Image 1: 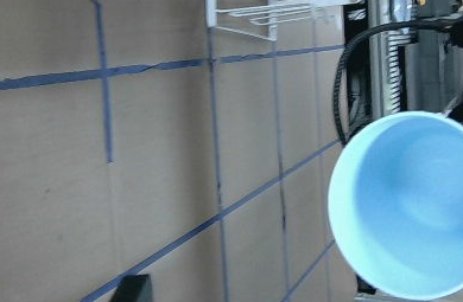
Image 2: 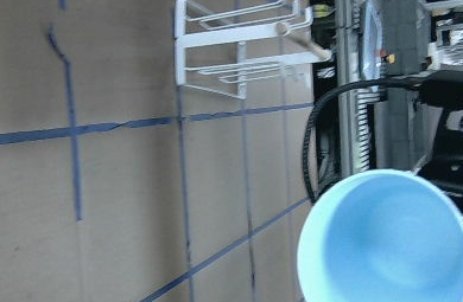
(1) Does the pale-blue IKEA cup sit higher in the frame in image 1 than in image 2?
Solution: yes
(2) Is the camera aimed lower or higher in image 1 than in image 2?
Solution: lower
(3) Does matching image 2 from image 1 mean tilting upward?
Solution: yes
